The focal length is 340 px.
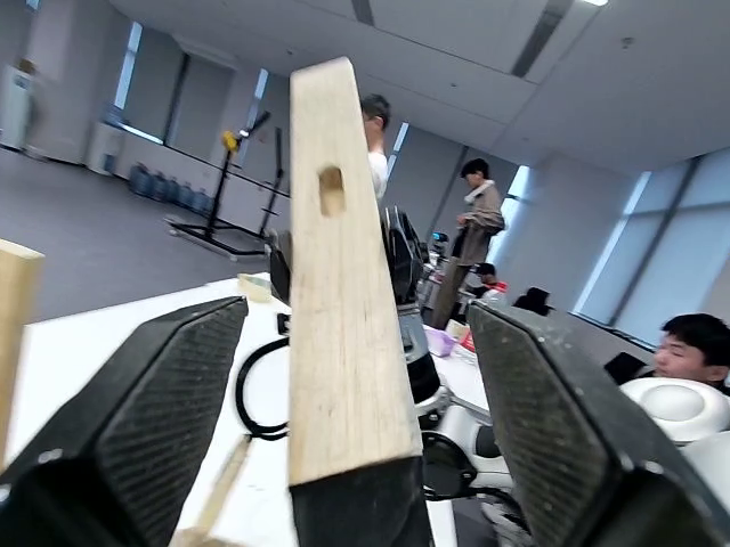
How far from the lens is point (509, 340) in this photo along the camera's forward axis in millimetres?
75

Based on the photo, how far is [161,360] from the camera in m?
0.062

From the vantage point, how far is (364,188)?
0.142 metres

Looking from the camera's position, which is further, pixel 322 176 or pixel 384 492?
pixel 322 176

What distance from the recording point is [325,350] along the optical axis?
104 mm

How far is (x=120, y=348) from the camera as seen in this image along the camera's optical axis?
0.065 meters

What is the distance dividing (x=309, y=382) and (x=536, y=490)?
0.198ft

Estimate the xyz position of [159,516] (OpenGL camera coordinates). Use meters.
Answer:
(-0.036, -0.040, -0.061)

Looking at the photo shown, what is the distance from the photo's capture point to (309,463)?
0.088 m

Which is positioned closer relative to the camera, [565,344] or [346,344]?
[565,344]

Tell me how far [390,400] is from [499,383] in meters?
0.029

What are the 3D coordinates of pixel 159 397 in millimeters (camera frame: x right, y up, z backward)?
(-36, -19, -61)

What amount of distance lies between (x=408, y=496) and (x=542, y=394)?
0.044 meters

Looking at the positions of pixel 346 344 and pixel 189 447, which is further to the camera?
pixel 346 344

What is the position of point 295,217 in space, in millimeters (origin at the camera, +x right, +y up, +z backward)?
(-28, 30, -139)

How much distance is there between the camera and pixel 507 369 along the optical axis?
2.96 inches

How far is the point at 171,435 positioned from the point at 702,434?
348 mm

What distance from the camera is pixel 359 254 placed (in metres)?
0.124

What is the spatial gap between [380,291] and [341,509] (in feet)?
0.204

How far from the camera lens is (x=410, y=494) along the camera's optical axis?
0.085 meters

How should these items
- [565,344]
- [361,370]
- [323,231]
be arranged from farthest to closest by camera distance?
[323,231] > [361,370] > [565,344]

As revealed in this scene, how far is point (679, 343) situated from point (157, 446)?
1.349m

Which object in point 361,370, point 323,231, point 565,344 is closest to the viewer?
point 565,344
